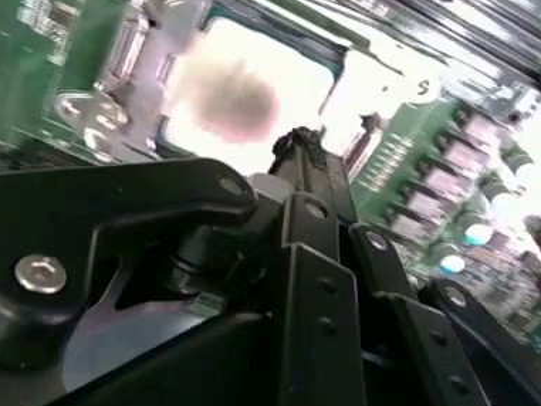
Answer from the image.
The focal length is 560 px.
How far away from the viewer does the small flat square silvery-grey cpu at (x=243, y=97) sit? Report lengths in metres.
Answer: Maybe 0.167 m.
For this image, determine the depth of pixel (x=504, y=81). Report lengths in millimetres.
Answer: Its depth is about 172 mm.
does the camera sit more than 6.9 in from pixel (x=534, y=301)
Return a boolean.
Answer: true
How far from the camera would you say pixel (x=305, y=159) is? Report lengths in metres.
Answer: Roughly 0.150 m.
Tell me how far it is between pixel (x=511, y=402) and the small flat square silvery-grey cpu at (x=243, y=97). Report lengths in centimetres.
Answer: 10.7 cm or so.
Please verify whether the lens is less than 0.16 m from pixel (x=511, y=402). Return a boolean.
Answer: true
